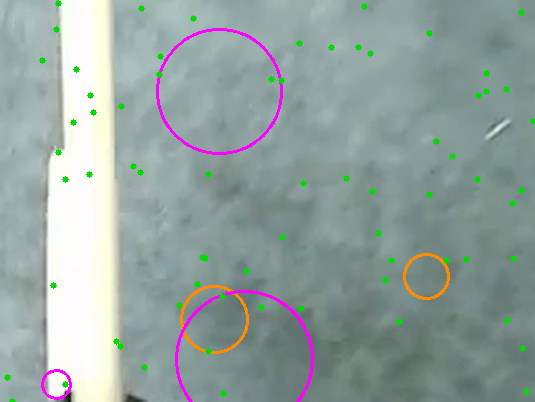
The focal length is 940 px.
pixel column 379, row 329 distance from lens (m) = 0.217
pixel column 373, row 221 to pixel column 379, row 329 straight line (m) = 0.025
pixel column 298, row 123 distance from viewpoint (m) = 0.221
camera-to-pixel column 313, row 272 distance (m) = 0.217
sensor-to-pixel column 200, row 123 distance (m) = 0.218
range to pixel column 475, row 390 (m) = 0.218
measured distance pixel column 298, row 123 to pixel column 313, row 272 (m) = 0.034
